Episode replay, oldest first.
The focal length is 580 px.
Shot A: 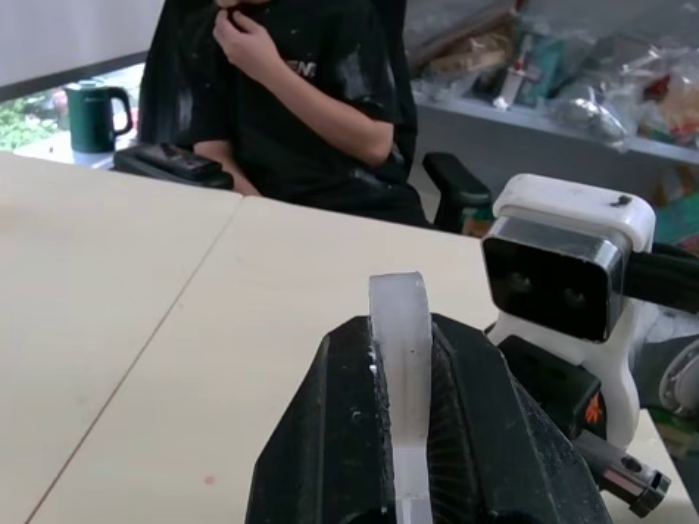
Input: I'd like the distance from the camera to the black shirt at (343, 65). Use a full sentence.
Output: The camera sees the black shirt at (343, 65) at a depth of 1002 mm.
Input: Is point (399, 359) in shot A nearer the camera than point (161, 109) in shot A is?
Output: Yes.
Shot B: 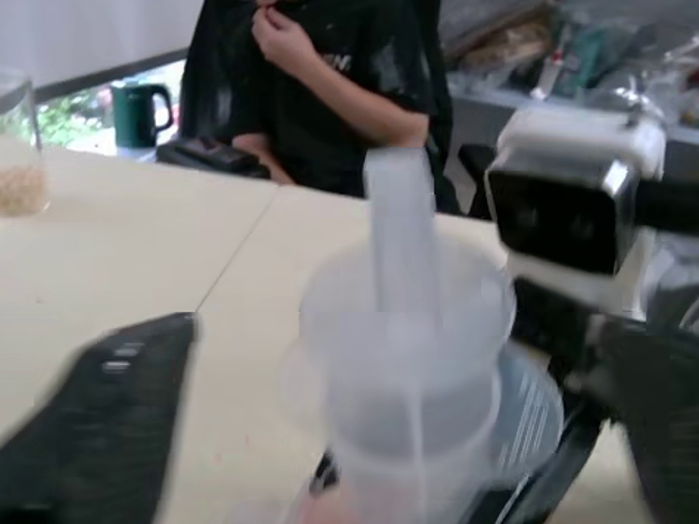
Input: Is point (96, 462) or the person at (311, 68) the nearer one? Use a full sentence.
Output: Point (96, 462) and the person at (311, 68) differ in depth, and the closer of them is point (96, 462).
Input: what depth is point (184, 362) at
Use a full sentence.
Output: From the lens, point (184, 362) is about 92 mm away.
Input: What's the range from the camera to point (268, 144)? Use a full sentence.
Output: In camera coordinates, point (268, 144) has a depth of 1093 mm.
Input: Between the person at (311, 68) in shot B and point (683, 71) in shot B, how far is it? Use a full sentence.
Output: distance from point (683, 71) in shot B to the person at (311, 68) in shot B is roughly 877 mm
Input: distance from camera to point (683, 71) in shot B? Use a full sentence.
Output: Seen from the camera, point (683, 71) in shot B lies at a depth of 1313 mm.
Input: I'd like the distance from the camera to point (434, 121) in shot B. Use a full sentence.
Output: Point (434, 121) in shot B has a depth from the camera of 1215 mm.
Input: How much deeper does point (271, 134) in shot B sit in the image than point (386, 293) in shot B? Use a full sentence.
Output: Along the viewing axis, point (271, 134) in shot B lies beyond point (386, 293) in shot B by 990 mm.
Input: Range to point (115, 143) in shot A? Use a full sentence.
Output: The distance between the lens and point (115, 143) in shot A is 1522 mm.
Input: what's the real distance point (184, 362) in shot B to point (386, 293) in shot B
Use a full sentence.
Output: The Euclidean distance from point (184, 362) in shot B to point (386, 293) in shot B measures 37 mm.
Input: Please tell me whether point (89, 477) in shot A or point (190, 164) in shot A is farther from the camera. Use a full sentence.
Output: Between point (190, 164) in shot A and point (89, 477) in shot A, the one that lies farther from the camera is point (190, 164) in shot A.
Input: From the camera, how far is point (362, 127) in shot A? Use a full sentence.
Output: Relative to the camera, point (362, 127) in shot A sits at a depth of 1013 mm.
